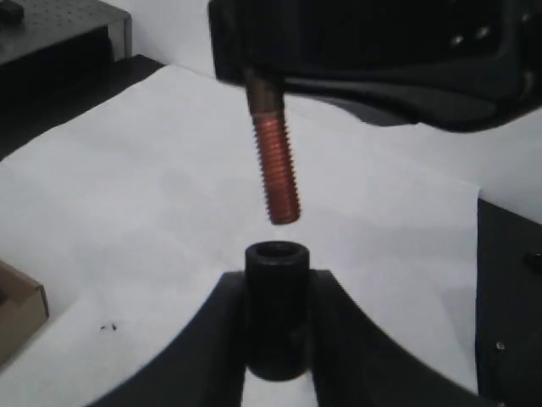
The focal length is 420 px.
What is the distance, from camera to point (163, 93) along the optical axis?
68.4 centimetres

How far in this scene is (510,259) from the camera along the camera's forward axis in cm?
59.3

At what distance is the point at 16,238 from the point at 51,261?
1.91 inches

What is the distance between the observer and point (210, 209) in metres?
0.518

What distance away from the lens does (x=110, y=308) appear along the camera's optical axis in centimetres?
39.7

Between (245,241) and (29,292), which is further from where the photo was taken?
(245,241)

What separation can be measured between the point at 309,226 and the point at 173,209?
0.171 meters

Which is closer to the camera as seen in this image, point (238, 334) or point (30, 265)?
point (238, 334)

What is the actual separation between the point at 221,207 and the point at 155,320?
168 millimetres

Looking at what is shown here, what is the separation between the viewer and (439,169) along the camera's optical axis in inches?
27.19

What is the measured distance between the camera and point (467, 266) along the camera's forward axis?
543mm

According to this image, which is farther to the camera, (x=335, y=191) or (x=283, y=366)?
(x=335, y=191)

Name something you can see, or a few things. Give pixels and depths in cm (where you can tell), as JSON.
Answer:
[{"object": "copper bolt", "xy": [275, 165]}, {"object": "upright black sleeve", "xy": [277, 318], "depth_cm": 10.7}]

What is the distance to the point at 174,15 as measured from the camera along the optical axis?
68.0cm

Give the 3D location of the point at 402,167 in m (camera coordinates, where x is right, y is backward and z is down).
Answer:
(0.213, -0.683, -0.029)

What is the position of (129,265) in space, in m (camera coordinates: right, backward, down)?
(-0.147, -0.435, 0.083)

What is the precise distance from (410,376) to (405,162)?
0.664m

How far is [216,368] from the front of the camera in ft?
0.233
